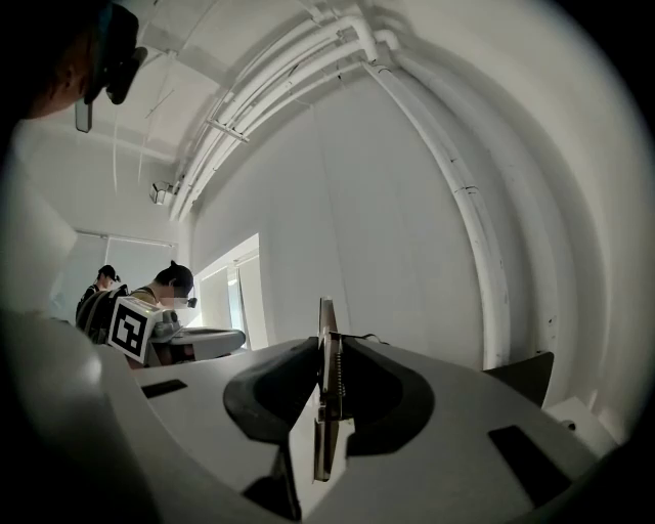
Does the gap between the lens and the spot at pixel (451, 246) exceed 20 cm? Yes or no?
yes

Does the gap between the lens and the spot at pixel (432, 204) exceed 90 cm? Yes or no?
no

Does the gap between the lens and the spot at pixel (293, 315) exceed 50 cm? Yes or no?
yes

